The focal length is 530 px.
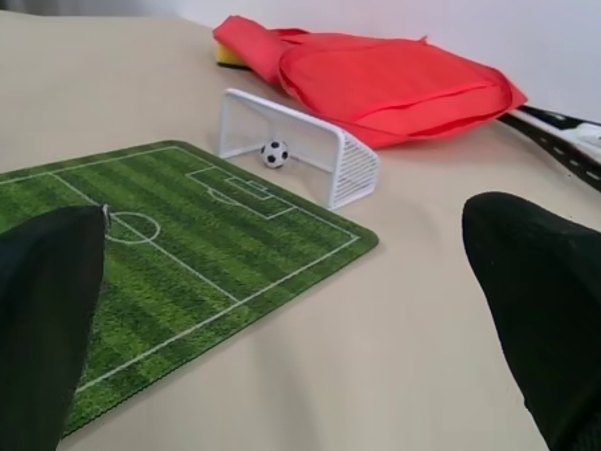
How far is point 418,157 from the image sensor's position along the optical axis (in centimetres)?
46.5

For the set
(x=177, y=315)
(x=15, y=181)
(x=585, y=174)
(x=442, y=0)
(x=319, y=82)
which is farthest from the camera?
(x=442, y=0)

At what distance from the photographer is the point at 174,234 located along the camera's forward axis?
27.9cm

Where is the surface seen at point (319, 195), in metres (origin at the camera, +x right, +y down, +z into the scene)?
(0.012, -0.021, 0.358)

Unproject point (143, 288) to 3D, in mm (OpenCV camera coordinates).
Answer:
(-70, 28, 233)

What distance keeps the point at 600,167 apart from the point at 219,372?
0.419 m

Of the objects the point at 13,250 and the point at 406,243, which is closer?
the point at 13,250

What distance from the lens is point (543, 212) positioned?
0.275 feet

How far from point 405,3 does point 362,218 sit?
20.51 inches

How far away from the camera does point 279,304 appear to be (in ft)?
0.786

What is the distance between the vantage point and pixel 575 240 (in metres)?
0.074

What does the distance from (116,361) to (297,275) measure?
4.00 inches

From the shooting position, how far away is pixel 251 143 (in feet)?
1.376

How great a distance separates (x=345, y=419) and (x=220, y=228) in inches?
5.45

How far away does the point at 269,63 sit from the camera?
0.586 meters

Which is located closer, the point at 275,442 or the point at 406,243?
the point at 275,442

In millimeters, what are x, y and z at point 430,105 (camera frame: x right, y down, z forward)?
(126, -118, 513)

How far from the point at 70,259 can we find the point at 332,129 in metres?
0.257

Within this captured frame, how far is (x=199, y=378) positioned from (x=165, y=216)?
4.97 inches

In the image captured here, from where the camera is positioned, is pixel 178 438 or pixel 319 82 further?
pixel 319 82

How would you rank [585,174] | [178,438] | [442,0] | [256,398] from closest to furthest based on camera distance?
[178,438] → [256,398] → [585,174] → [442,0]

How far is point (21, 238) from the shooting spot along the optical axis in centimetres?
7.2

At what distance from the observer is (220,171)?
14.35 inches
